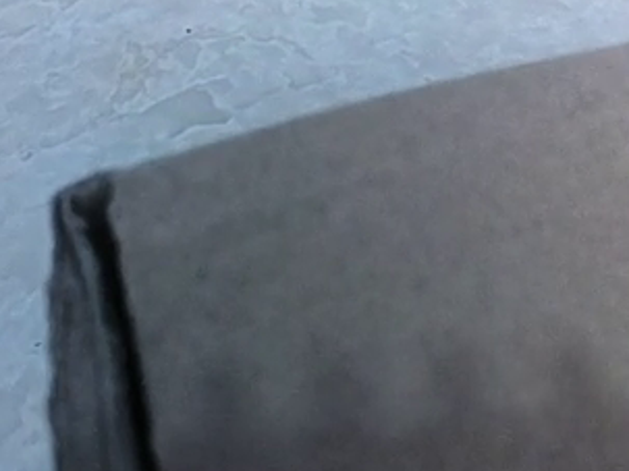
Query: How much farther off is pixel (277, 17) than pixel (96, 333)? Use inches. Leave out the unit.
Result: 3.9
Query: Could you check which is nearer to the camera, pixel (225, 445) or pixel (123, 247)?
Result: pixel (225, 445)
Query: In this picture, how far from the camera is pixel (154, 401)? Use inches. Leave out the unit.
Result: 10.5
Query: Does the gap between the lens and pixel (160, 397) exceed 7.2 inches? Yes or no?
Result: Yes
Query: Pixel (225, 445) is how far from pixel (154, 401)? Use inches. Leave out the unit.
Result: 1.3
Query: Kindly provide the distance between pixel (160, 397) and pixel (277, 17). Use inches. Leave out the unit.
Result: 8.5
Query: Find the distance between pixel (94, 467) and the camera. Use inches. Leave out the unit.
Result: 10.0
